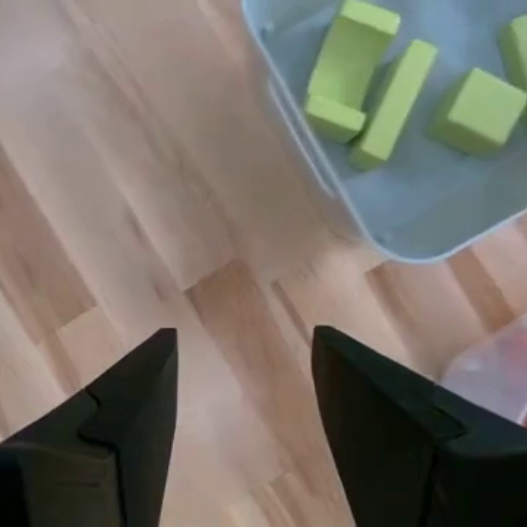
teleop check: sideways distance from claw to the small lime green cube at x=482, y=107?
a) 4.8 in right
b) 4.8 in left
a
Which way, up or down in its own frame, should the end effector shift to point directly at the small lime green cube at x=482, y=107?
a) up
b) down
a
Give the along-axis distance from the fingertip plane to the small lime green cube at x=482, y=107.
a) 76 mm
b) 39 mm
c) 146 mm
c
